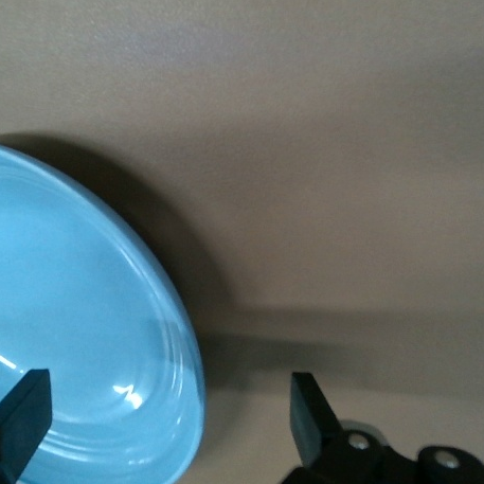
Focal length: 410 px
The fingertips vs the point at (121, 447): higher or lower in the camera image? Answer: higher
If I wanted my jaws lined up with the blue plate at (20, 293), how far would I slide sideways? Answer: left 7.7 cm
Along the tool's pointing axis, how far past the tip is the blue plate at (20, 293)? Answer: around 3.9 cm
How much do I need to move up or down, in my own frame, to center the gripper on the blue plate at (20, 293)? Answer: up 2.6 cm
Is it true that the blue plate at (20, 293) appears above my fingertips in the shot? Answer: yes
